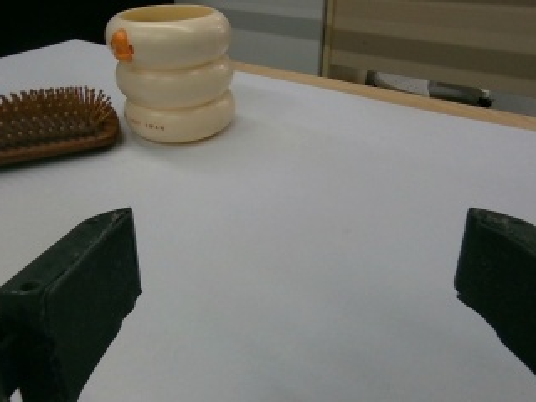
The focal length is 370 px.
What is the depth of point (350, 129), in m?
0.344
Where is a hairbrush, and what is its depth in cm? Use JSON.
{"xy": [36, 126], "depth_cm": 29.2}
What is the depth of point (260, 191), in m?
0.264
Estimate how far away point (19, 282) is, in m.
0.061
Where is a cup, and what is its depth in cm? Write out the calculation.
Pixel: (171, 71)
Endpoints: (116, 76), (231, 71)
Size in pixels = sqrt((231 - 116)^2 + (76 - 71)^2) = 115 px
Real size ≈ 9.5 cm
Distance from the camera = focal length * real size / size in pixels = 370 * 9.5 / 115 = 30.6 cm
